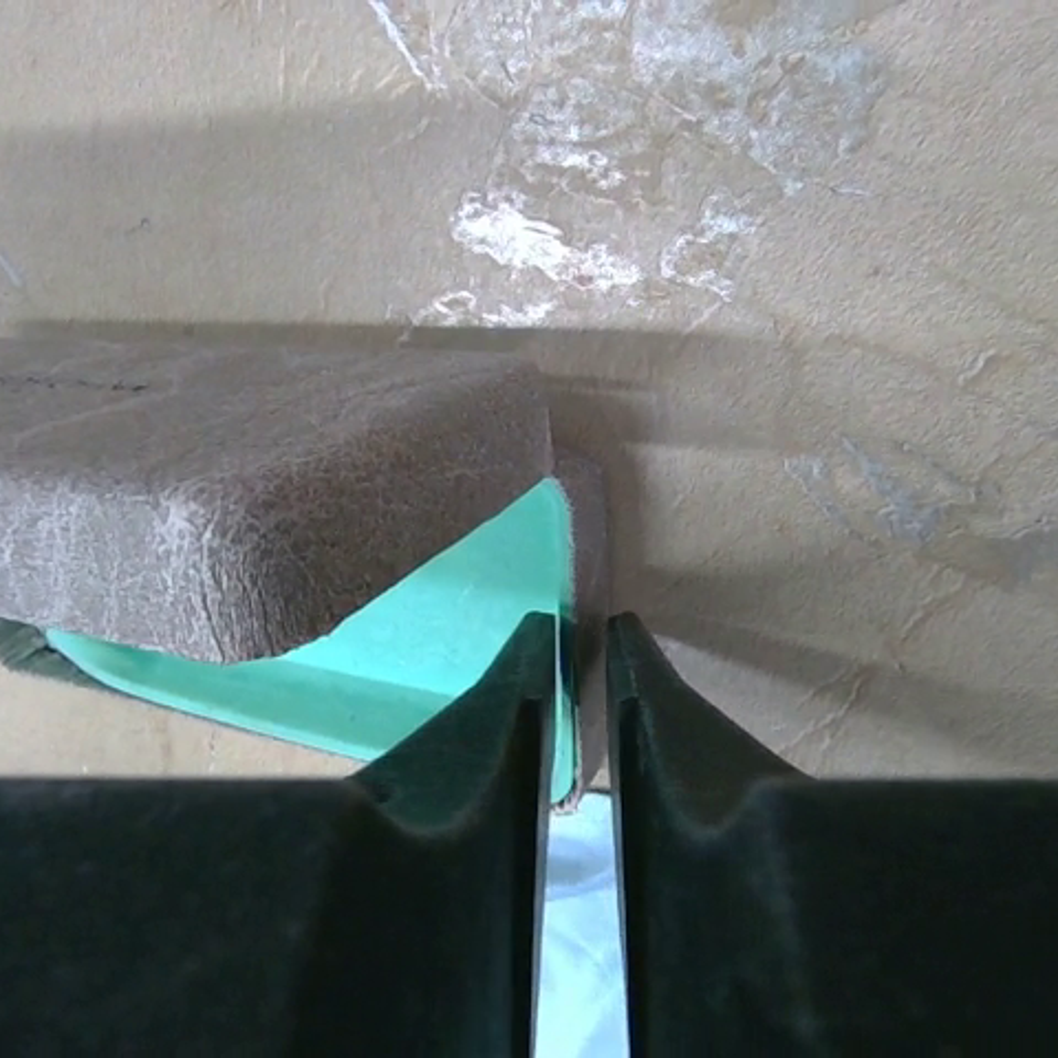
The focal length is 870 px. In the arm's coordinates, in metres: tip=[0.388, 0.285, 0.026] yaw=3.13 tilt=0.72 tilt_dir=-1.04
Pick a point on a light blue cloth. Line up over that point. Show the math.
Light blue cloth: at (580, 970)
Where the gripper would land: (583, 629)
Offset right in the picture ≈ -0.008 m
Offset up in the picture ≈ -0.089 m
Picture right, in the arm's axes = (cos(yaw), sin(yaw)) = (cos(3.13), sin(3.13)) = (-1.000, 0.012)
Picture up, in the arm's axes = (-sin(yaw), cos(yaw)) = (-0.012, -1.000)
Move = offset right × picture right + offset up × picture up = -0.008 × (-1.000, 0.012) + (-0.089) × (-0.012, -1.000) = (0.009, 0.089) m
New position = tip + move = (0.388, 0.285) + (0.009, 0.089) = (0.397, 0.374) m
Distance to move = √(0.009² + 0.089²) = 0.089 m
Already lined up (within 0.02 m)? 0.089 ≥ 0.02, so no
